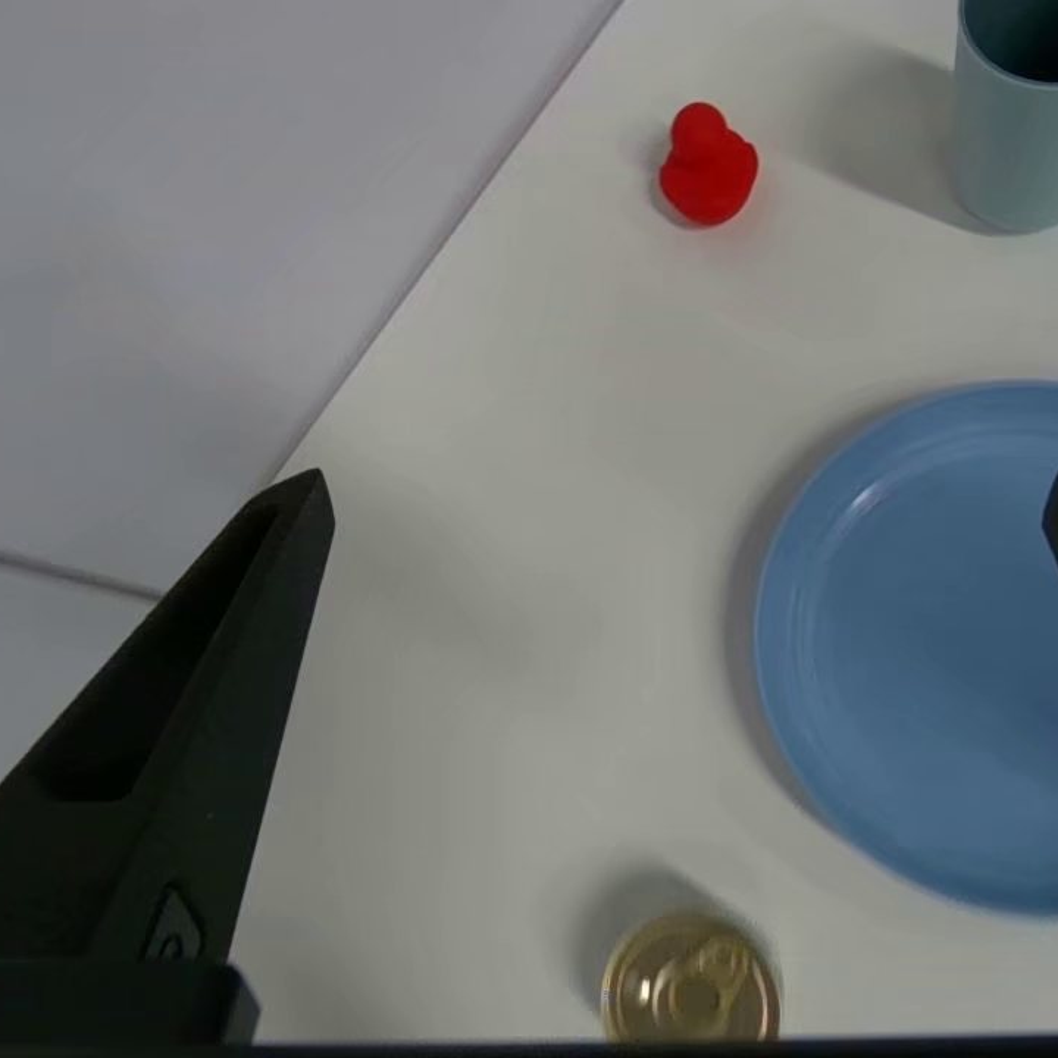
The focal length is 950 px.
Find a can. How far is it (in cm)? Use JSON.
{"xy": [691, 989], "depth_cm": 34.7}
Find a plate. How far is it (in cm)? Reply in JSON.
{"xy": [945, 722], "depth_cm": 37.3}
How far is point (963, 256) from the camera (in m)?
0.42
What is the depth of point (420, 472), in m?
0.47
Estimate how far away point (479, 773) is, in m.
0.42
